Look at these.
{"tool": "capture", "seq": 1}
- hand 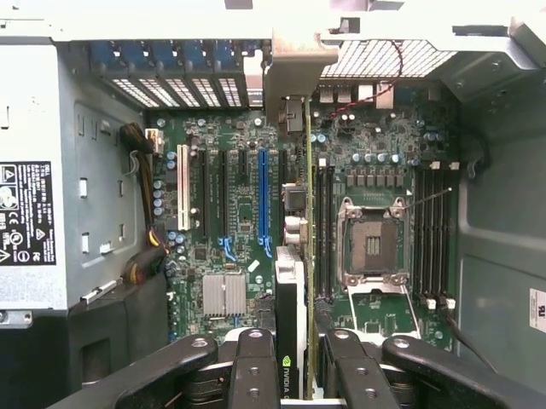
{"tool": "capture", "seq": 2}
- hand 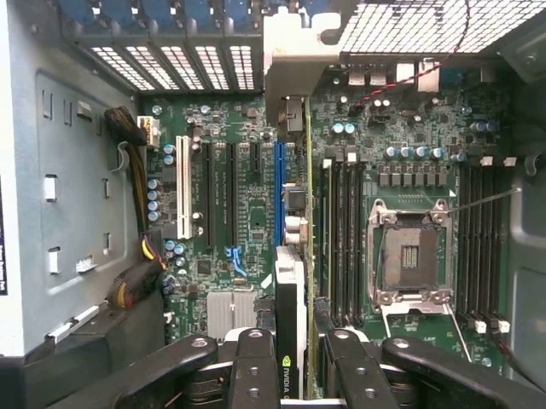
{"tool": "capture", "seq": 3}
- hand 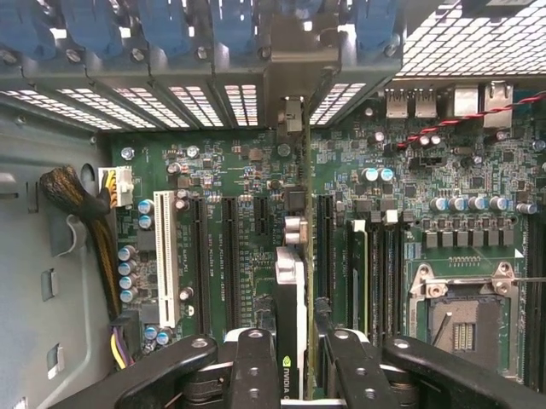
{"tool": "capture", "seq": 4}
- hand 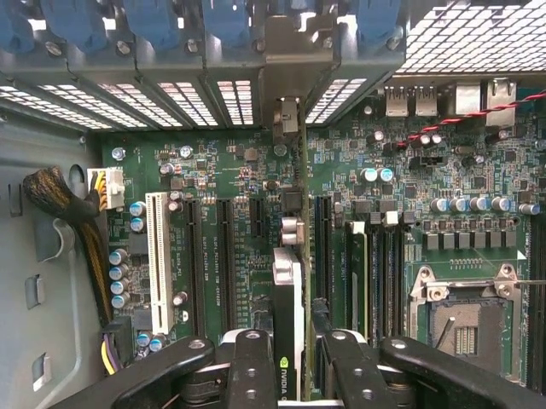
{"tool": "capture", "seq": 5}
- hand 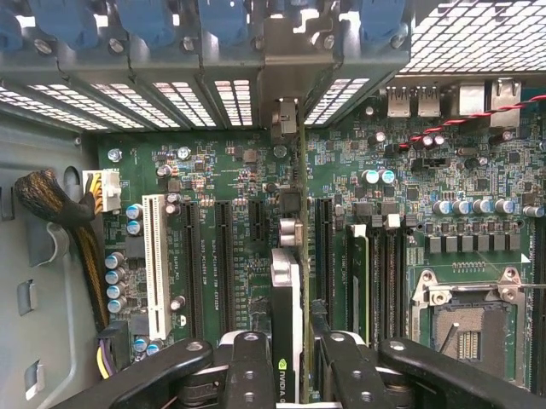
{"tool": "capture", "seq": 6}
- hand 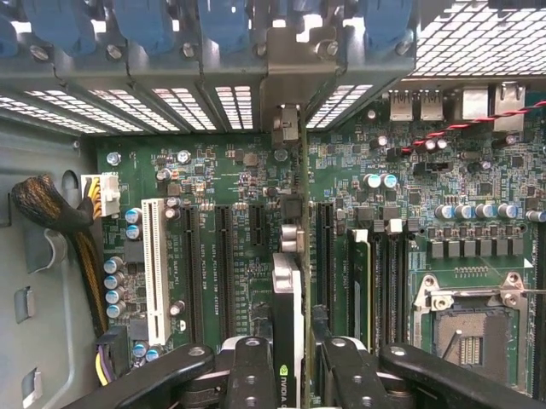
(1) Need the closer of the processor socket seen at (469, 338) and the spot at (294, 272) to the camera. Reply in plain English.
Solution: The spot at (294, 272) is closest.
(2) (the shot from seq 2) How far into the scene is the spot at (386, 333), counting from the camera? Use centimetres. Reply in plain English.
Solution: Depth: 30.0 cm.
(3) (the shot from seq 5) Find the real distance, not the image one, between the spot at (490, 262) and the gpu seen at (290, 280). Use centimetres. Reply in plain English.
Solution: Around 15.5 cm, point to point.
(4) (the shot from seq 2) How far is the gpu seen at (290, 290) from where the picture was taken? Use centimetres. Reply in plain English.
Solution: Somewhere near 12.7 cm.
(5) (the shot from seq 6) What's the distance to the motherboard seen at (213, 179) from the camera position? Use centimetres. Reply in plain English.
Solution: I'd estimate 20.4 cm.
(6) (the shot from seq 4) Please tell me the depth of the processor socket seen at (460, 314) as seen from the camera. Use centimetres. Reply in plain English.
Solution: 22.0 cm, roughly.
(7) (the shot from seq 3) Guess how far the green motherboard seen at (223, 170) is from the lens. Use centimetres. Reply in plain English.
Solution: Roughly 21.8 cm from the viewpoint.
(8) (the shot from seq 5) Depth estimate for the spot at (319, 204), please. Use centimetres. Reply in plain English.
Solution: Its depth is about 20.7 cm.
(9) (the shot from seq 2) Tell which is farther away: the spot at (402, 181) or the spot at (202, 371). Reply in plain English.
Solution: The spot at (402, 181), by depth.
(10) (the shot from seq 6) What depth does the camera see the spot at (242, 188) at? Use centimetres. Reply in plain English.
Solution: Its depth is about 20.5 cm.
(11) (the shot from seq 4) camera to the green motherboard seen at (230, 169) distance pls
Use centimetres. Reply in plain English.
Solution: Somewhere near 21.1 cm.
